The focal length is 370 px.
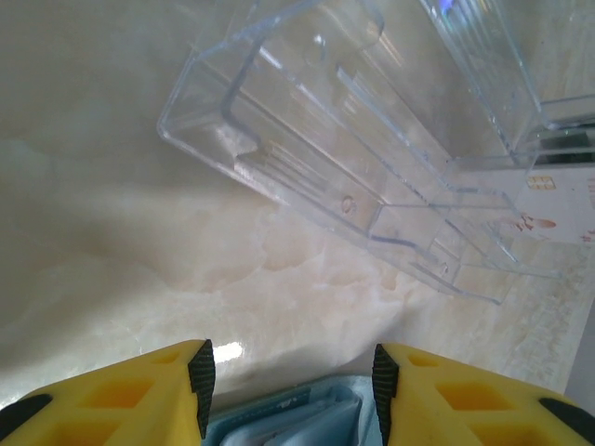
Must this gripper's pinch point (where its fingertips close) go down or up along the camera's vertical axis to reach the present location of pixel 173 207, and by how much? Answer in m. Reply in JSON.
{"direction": "up", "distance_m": 0.040}

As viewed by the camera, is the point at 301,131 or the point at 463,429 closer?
the point at 463,429

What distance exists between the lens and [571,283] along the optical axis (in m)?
0.427

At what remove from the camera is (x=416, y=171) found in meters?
0.175

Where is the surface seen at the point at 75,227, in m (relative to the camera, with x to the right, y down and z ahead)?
(-0.054, 0.000, 0.090)

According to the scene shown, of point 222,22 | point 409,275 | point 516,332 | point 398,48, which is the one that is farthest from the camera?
point 516,332

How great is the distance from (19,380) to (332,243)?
0.356 feet

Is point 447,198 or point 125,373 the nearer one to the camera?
point 125,373

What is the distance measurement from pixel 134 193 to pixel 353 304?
4.35 inches

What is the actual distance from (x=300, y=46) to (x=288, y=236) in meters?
0.064

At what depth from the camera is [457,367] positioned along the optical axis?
0.075 meters

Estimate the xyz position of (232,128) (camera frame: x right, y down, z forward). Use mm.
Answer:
(-18, -29, 111)

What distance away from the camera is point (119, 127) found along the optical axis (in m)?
0.091

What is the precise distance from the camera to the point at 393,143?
0.160 meters

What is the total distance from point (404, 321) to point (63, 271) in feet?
0.556

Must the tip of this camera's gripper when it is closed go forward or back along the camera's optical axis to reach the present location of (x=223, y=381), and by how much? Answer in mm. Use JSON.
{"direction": "forward", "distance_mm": 38}

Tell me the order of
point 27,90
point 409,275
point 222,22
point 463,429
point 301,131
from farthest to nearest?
1. point 409,275
2. point 301,131
3. point 222,22
4. point 27,90
5. point 463,429

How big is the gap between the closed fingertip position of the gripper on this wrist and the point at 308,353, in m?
0.068

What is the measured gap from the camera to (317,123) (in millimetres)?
130

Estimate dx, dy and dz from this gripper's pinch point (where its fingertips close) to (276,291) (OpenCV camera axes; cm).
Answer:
(-0.6, -1.0, 4.4)

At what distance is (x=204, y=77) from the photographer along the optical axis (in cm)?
10.1

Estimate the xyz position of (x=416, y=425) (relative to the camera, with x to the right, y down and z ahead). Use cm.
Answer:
(2.3, 3.6, 6.6)

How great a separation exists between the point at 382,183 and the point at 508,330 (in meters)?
0.247

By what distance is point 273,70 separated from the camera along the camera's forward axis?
114 mm

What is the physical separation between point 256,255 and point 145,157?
0.049m

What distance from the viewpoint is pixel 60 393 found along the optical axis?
6.5 centimetres
